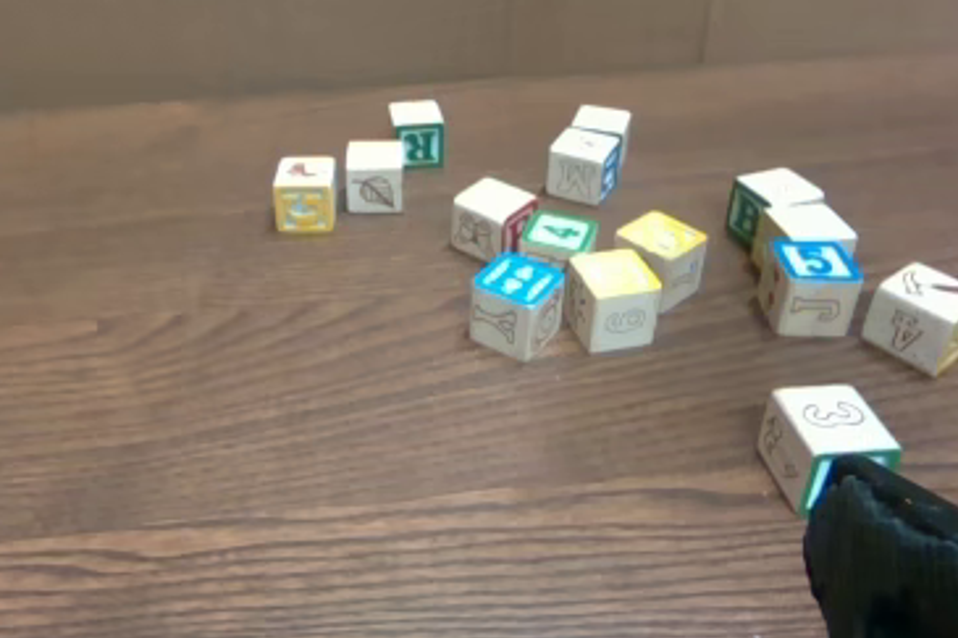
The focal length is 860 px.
The distance from the pale cube located at <492, 203> to the numbered block located at <520, 282> is 6.9 centimeters.
For the numbered block located at <520, 282> versus the pale cube located at <492, 203>, closer to the camera is the numbered block.
The numbered block located at <520, 282> measures 4.0 centimeters across.
